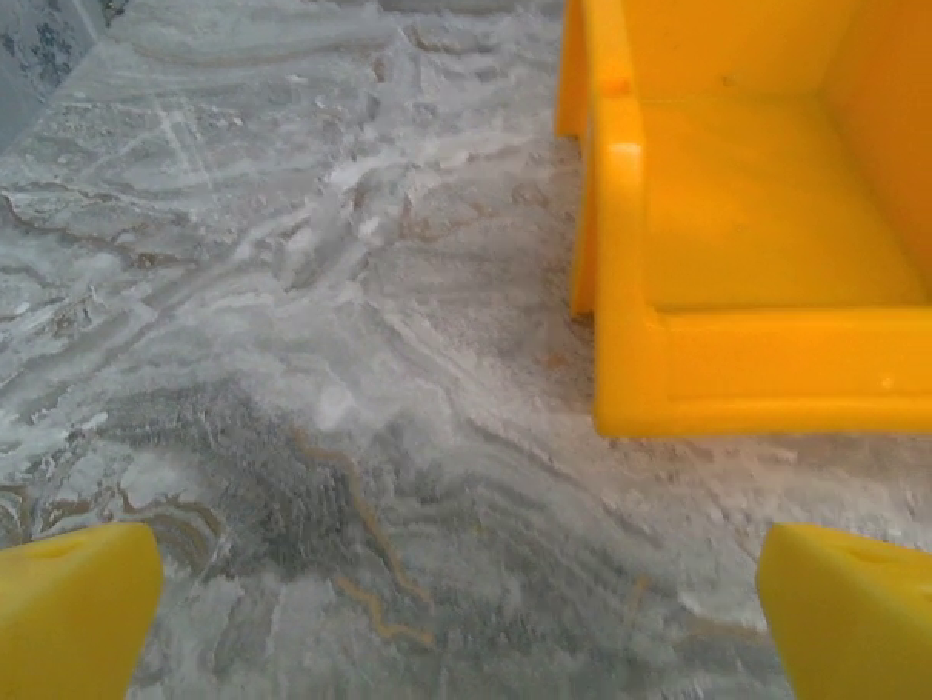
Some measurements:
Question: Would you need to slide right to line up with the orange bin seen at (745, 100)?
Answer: Yes.

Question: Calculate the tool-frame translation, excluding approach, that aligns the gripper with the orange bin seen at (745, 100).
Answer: In the tool frame, pointing the fingers straight at the orange bin seen at (745, 100) calls for a shift of 12 cm right and 5 cm up.

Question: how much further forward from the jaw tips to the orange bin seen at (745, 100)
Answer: Projected onto the approach axis, the distance from the fingertips to the orange bin seen at (745, 100) comes to 20 cm.

